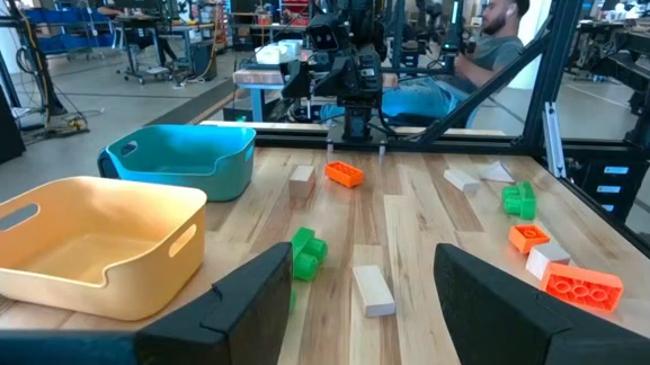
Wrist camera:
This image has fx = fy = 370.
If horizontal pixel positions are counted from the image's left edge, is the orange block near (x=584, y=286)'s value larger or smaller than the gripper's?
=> larger
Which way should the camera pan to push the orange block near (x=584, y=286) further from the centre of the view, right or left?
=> left
